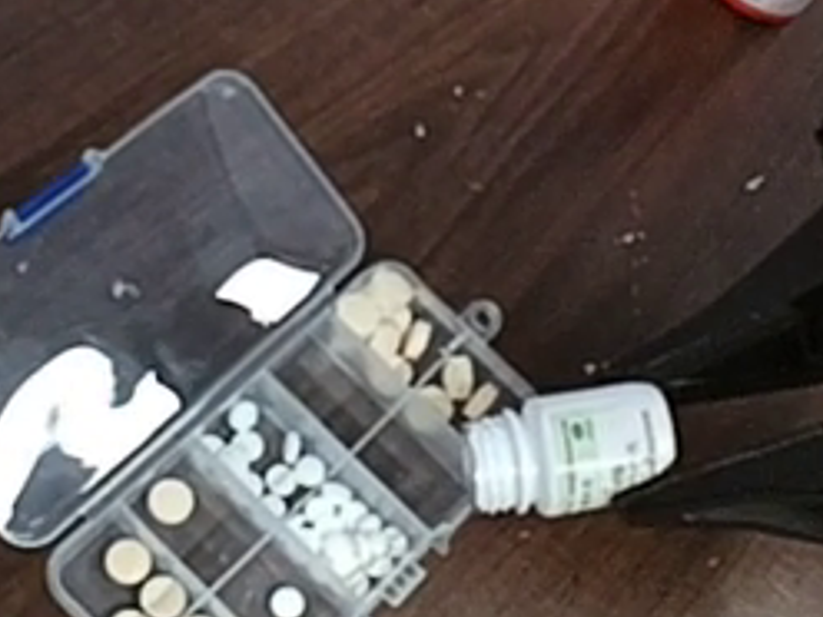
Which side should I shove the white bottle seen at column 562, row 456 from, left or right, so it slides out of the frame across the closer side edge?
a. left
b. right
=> a
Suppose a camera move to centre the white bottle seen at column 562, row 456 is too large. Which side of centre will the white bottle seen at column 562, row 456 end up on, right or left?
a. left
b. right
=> a
